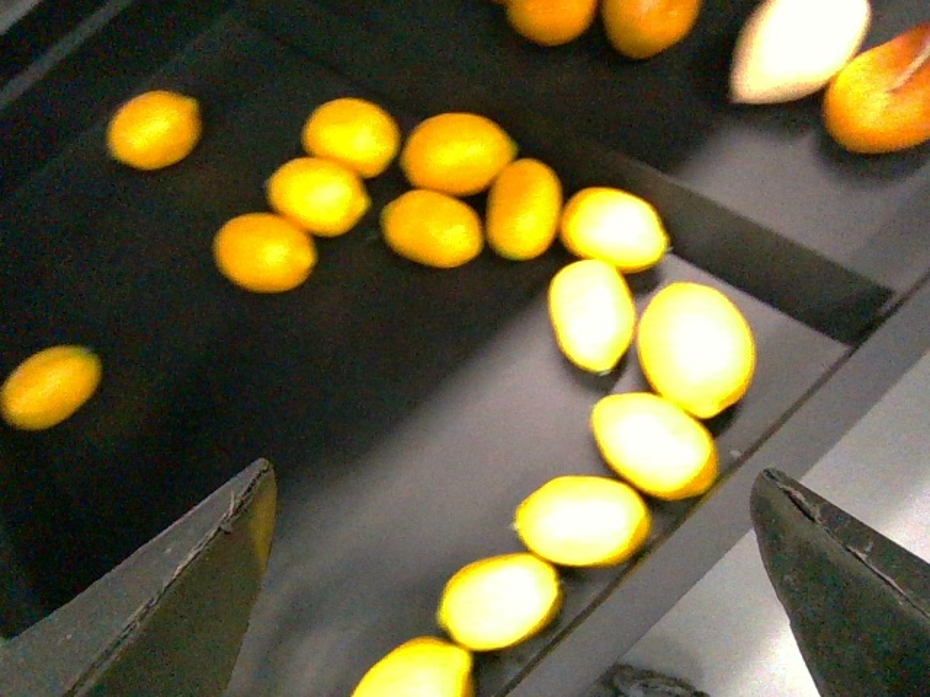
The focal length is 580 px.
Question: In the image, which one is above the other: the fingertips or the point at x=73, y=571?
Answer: The fingertips appear above the point at x=73, y=571 in the image.

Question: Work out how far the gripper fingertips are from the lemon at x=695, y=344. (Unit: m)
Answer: Close to 0.277 m.

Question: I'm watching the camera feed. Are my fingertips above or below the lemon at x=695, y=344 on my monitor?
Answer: In the shot, the fingertips are below the lemon at x=695, y=344.

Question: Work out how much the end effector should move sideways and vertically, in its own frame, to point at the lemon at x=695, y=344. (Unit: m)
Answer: Move the gripper 0.128 m right and 0.097 m down.

